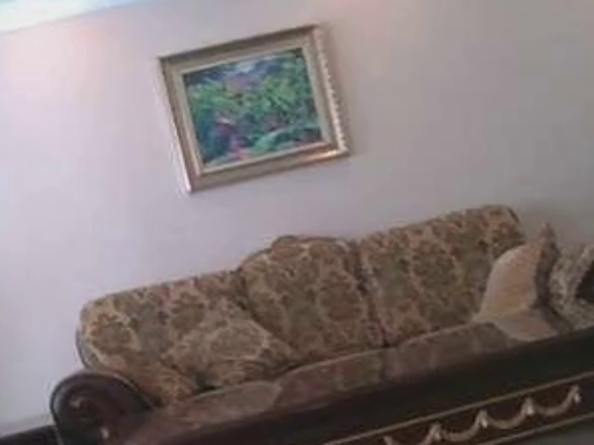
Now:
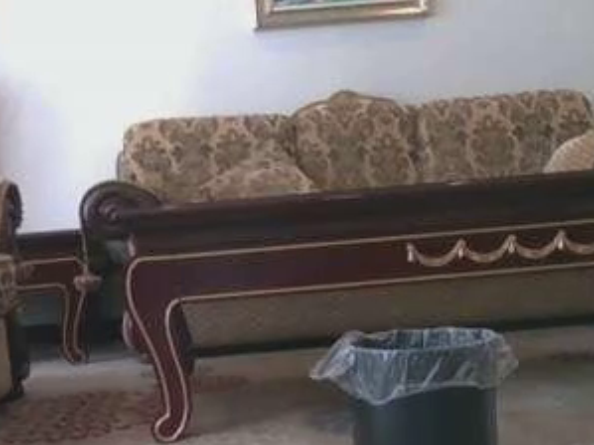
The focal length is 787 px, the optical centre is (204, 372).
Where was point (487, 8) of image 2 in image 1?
[402, 140]
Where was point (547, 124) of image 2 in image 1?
[481, 240]
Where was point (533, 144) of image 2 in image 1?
[472, 261]
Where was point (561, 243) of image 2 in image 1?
[530, 409]
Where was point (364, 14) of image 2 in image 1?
[289, 163]
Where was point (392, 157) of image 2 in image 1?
[342, 294]
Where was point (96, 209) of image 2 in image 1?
[66, 403]
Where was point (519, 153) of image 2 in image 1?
[461, 272]
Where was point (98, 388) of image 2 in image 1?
out of view
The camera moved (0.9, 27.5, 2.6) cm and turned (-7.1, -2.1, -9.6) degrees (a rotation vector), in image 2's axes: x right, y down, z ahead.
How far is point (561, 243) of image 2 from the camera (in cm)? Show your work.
In image 1: (530, 409)
Lens distortion: small
Corrected for the turn = (530, 409) rotated by (7.1, 2.1, 9.6) degrees = (561, 369)
Disparity in y = 369 - 243 = 126 px
Pixels from centre = 369 - 372 = -3 px
Depth = (focal length * move down - pixels from centre * move ahead) / disparity = (787 * 27.5 - (-3) * 2.6) / 126 = (21642.5 - (-7.8)) / 126 = 21650.3 / 126 = 171.8 cm
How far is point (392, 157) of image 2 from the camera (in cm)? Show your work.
In image 1: (342, 294)
Lens distortion: small
Corrected for the turn = (342, 294) rotated by (7.1, 2.1, 9.6) degrees = (394, 221)
Disparity in y = 221 - 157 = 64 px
Pixels from centre = 221 - 372 = -151 px
Depth = (focal length * move down - pixels from centre * move ahead) / disparity = (787 * 27.5 - (-151) * 2.6) / 64 = (21642.5 - (-392.6)) / 64 = 22035.1 / 64 = 344.3 cm
